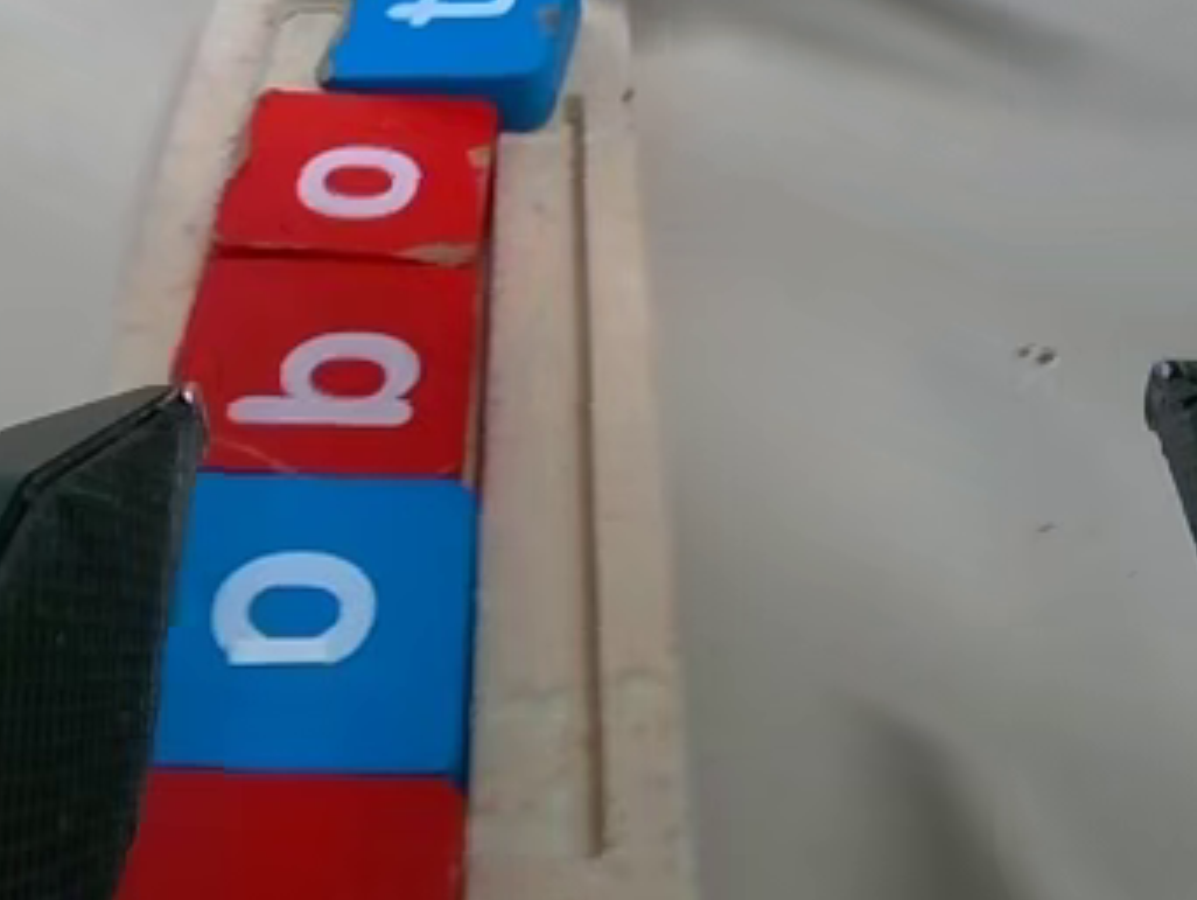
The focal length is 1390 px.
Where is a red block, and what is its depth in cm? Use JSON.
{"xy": [344, 173], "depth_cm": 16.7}
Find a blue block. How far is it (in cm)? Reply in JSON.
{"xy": [446, 22], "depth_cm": 18.5}
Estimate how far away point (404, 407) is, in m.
0.141
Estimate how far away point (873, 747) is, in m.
0.126
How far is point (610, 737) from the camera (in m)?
0.126
